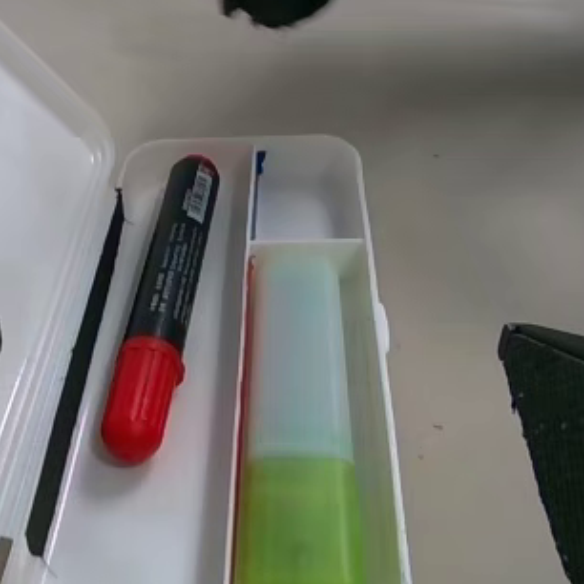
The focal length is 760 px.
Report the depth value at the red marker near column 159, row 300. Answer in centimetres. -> 22.8 cm
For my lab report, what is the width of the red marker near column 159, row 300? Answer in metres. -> 0.017 m
